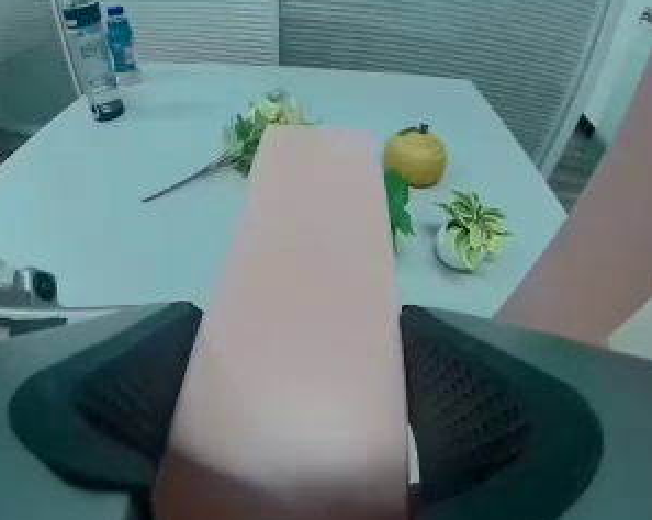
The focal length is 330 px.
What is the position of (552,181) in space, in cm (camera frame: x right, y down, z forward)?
(132.2, -37.1, 172.4)

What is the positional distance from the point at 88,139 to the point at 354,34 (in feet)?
2.852

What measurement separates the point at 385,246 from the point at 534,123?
51.73 inches

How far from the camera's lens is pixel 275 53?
992 mm

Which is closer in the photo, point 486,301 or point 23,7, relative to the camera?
point 486,301

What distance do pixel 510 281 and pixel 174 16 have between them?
130.8 centimetres

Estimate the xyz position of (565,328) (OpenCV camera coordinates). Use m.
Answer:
(0.137, 0.047, 0.182)

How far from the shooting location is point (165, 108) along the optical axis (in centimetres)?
59.6

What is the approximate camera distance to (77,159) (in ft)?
1.576

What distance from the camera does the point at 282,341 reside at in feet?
0.329

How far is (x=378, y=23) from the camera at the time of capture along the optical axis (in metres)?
0.869

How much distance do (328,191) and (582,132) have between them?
285.3 centimetres

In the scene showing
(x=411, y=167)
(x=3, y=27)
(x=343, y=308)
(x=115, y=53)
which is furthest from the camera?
(x=3, y=27)

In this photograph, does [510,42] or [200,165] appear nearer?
[200,165]

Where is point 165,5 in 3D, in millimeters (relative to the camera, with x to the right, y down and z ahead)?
(-597, -901, 878)

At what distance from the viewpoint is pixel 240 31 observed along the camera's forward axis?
3.080 ft

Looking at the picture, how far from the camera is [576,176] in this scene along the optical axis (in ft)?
5.779

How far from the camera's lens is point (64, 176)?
17.82 inches

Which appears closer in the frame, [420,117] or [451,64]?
[420,117]

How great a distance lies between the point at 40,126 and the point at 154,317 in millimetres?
2440

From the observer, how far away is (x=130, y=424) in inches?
2.80

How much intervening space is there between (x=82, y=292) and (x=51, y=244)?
0.347 feet

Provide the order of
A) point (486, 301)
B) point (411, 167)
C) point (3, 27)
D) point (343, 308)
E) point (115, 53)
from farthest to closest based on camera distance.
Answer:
1. point (3, 27)
2. point (115, 53)
3. point (411, 167)
4. point (486, 301)
5. point (343, 308)
